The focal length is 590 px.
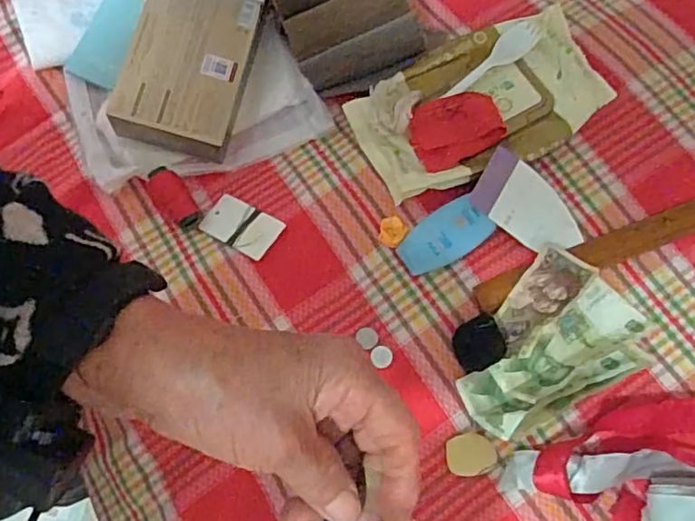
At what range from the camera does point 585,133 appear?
52.3cm

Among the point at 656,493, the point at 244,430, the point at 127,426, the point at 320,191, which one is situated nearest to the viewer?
the point at 244,430

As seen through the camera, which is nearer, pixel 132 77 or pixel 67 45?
pixel 132 77

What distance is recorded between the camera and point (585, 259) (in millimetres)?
496

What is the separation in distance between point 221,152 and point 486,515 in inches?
15.11

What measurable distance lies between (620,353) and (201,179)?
38.9cm

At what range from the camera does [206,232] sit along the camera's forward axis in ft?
1.71

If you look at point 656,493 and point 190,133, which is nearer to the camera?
point 656,493

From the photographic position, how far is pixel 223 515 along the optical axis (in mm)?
456

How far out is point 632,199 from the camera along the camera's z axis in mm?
512

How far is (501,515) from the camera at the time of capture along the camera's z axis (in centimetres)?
44.2

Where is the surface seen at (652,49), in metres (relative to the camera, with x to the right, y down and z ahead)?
(0.287, -0.199, 0.553)

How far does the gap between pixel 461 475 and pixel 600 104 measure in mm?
348

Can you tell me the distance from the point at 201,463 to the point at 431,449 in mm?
181

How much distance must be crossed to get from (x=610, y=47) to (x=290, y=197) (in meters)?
0.34

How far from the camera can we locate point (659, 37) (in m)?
0.56

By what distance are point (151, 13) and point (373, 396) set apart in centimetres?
43.1

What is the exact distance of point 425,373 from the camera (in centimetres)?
47.5

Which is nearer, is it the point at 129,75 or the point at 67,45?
the point at 129,75

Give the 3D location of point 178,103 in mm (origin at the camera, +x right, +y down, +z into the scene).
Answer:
(-149, -139, 519)

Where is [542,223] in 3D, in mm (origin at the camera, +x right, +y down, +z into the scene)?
(167, -32, 505)

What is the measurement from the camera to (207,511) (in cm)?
45.8

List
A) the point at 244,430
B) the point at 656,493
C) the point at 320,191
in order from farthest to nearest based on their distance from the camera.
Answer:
the point at 320,191
the point at 656,493
the point at 244,430
